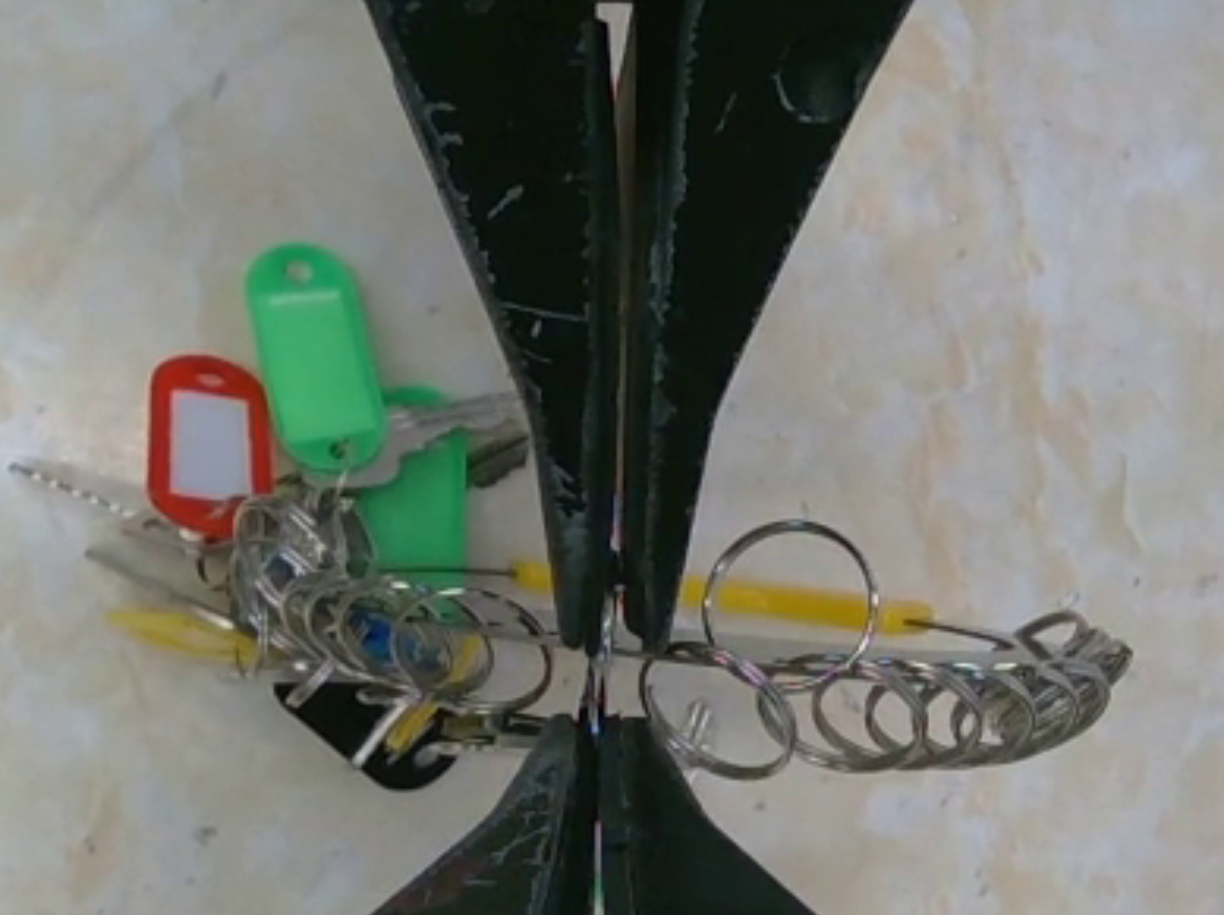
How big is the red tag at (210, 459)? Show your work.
True size ≈ 3.7 cm
Edges: (210, 356), (210, 539)
Size in pixels = 539 − 356 = 183 px
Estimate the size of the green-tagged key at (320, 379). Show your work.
True size ≈ 4.7 cm
Edges: (290, 247), (341, 471)
Size in pixels = √((341 − 290)² + (471 − 247)²) = 230 px
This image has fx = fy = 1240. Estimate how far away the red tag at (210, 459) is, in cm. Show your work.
Depth = focal length × true size ÷ size in pixels = 1240 × 3.7 ÷ 183 = 25.1 cm
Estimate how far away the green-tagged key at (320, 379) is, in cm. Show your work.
Depth = focal length × true size ÷ size in pixels = 1240 × 4.7 ÷ 230 = 25.3 cm
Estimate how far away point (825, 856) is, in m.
0.299
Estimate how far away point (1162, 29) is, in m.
0.326
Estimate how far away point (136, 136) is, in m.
0.241
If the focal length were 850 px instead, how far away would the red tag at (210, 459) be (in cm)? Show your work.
Depth = focal length × true size ÷ size in pixels = 850 × 3.7 ÷ 183 = 17.2 cm
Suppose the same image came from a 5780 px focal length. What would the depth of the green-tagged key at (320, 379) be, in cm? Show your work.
Depth = focal length × true size ÷ size in pixels = 5780 × 4.7 ÷ 230 = 118.1 cm
